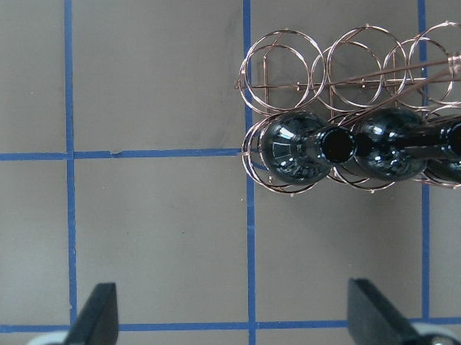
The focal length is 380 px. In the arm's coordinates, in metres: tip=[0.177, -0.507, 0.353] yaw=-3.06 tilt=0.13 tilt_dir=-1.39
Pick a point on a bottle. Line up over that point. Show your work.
Bottle: at (302, 147)
Where the gripper would land: (215, 202)
Offset right in the image ≈ 0.069 m
Offset up in the image ≈ 0.066 m
Image right, in the arm's axes = (cos(yaw), sin(yaw)) = (cos(-3.06), sin(-3.06)) = (-0.997, -0.082)
Image up, in the arm's axes = (-sin(yaw), cos(yaw)) = (0.082, -0.997)
Move = offset right × image right + offset up × image up = 0.069 × (-0.997, -0.082) + 0.066 × (0.082, -0.997) = (-0.063, -0.071) m
New position = tip + move = (0.177, -0.507) + (-0.063, -0.071) = (0.114, -0.578) m
Length of the move = √((-0.063)² + (-0.071)²) = 0.095 m
Lined up before moving (within 0.02 m)? 0.095 ≥ 0.02, so no
